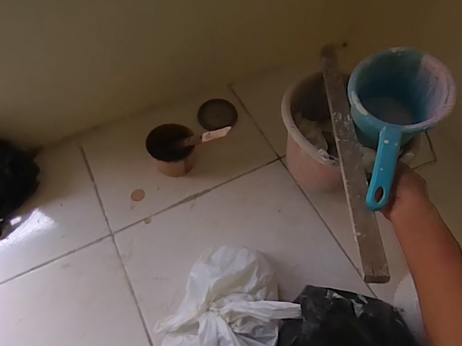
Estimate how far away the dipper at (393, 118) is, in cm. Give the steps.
Opposite edges: (452, 75), (365, 202)
True size ≈ 24.0 cm
Apparent size = √((452 − 365)² + (202 − 75)²) = 154 px
Focal length ≈ 310 px
Distance = focal length × true size / apparent size = 310 × 24.0 / 154 = 48.3 cm
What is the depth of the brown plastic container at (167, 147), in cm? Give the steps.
Opposite edges: (170, 123), (170, 176)
True size ≈ 11.6 cm
Apparent size = 176 − 123 = 53 px
Distance = focal length × true size / apparent size = 310 × 11.6 / 53 = 67.8 cm
